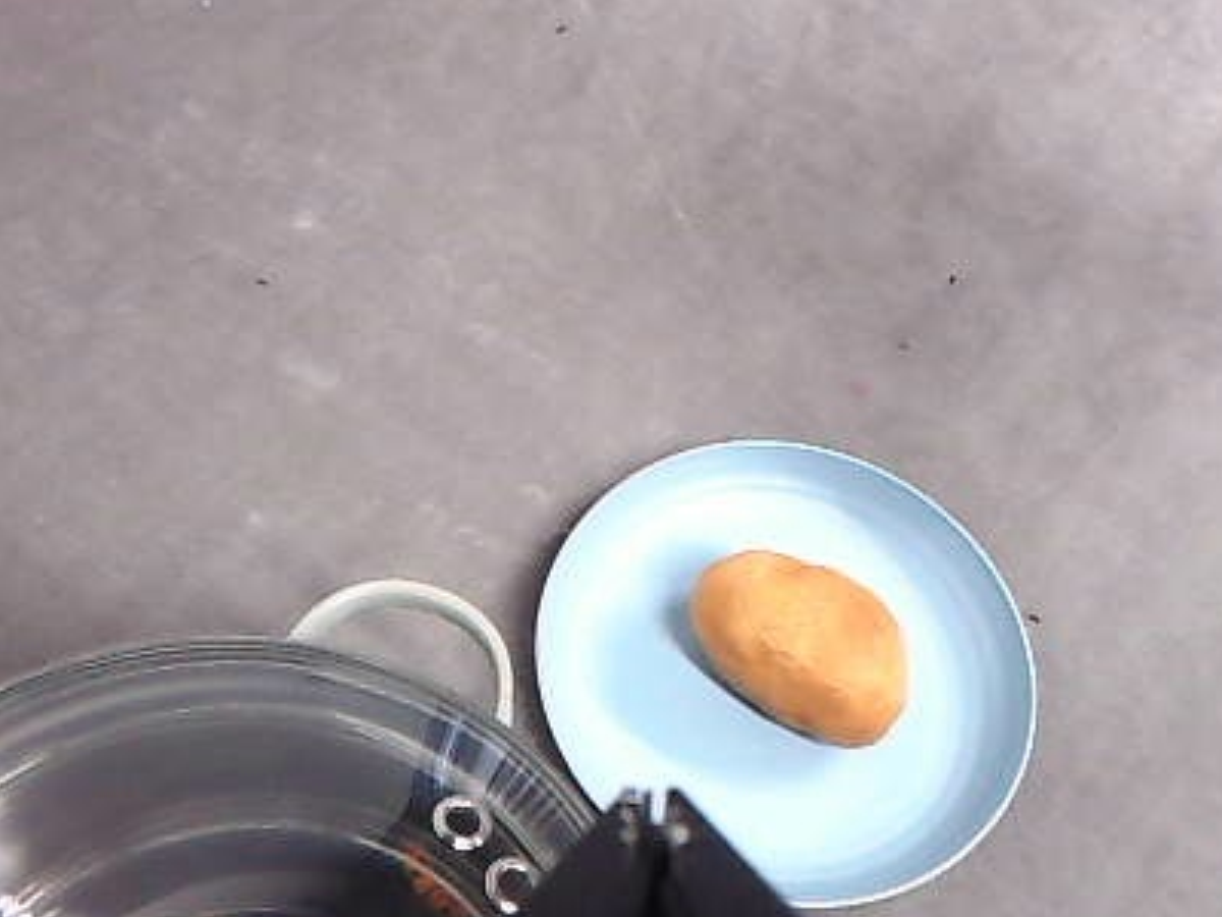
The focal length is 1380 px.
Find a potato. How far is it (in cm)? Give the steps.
Location: (798, 646)
Opposite edges: (695, 590), (909, 697)
Size in pixels = √((909 - 695)² + (697 - 590)²) = 239 px
Actual size ≈ 9.0 cm
Depth = focal length · actual size / size in pixels = 1380 · 9.0 / 239 = 52.0 cm
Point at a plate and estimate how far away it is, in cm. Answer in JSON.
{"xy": [633, 646], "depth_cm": 56.1}
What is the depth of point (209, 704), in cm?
39.8
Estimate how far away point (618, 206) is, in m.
0.68
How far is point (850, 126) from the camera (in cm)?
72.6
